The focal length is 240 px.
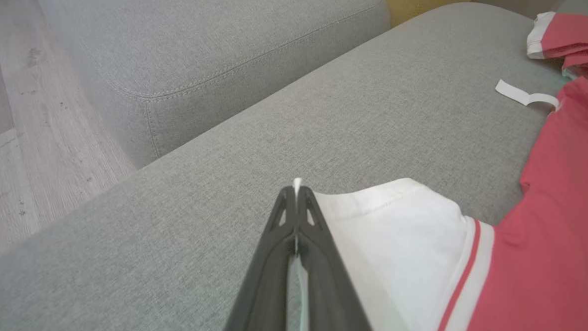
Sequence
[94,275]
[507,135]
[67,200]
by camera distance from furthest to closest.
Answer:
[67,200]
[507,135]
[94,275]

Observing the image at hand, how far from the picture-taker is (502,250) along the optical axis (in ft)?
0.45

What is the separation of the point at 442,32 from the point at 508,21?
0.15 metres

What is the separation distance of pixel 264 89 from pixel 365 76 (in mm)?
158

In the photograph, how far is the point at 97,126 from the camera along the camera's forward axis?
699 mm

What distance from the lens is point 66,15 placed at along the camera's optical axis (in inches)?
15.84

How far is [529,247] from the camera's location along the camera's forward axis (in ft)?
0.45

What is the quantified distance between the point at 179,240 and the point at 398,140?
0.18m

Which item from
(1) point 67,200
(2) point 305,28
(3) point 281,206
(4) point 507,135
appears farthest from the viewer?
(1) point 67,200

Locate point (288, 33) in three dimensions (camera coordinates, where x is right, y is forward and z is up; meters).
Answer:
(-0.009, 0.372, 0.199)

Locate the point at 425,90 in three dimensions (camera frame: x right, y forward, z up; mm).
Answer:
(132, 245, 76)

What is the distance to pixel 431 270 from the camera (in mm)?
136

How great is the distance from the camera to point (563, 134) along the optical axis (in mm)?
198

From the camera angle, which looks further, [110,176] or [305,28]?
[110,176]

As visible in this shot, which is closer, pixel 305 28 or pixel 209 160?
pixel 209 160

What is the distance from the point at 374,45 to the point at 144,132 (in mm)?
324

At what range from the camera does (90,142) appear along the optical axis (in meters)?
0.67

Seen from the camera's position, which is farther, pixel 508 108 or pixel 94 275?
pixel 508 108

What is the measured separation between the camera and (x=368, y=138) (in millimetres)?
205

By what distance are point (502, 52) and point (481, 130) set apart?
175 mm

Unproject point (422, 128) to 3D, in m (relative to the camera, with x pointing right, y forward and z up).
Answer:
(0.111, 0.211, 0.032)

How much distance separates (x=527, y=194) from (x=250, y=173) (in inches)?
7.83

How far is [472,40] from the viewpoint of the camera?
0.32m
